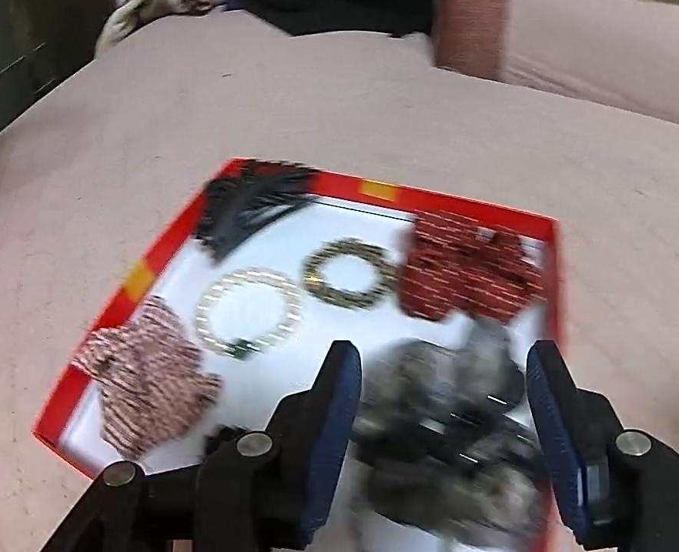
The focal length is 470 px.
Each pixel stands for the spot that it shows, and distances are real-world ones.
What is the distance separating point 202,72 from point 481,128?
14.47 inches

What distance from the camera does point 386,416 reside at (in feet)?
0.66

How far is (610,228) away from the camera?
34.7 cm

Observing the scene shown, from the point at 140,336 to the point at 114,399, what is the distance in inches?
1.64

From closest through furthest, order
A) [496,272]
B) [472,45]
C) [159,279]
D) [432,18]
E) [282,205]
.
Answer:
[496,272]
[159,279]
[282,205]
[472,45]
[432,18]

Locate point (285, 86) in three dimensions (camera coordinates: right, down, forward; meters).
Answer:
(-0.070, -0.218, 0.523)

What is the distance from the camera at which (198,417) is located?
242 millimetres

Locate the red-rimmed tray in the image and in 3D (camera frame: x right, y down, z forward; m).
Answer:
[165, 248], at (-0.124, -0.017, 0.318)

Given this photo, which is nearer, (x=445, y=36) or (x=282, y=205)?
(x=282, y=205)

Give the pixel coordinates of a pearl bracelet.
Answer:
(249, 313)

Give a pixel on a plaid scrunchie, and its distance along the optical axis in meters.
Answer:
(149, 386), 0.236 meters

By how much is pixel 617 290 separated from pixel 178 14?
79.5 centimetres

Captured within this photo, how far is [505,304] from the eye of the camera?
0.880ft

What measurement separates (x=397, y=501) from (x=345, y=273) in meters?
0.17

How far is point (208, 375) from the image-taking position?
0.26 meters

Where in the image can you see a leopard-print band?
[347, 275]

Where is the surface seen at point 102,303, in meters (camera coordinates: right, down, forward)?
(-0.176, 0.023, 0.316)

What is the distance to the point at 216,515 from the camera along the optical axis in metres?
0.07

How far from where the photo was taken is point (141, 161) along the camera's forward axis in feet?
1.44

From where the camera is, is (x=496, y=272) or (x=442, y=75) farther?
(x=442, y=75)

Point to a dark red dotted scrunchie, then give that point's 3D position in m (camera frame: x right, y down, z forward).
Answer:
(469, 275), at (0.077, 0.000, 0.276)

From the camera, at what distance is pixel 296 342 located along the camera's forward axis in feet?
0.93
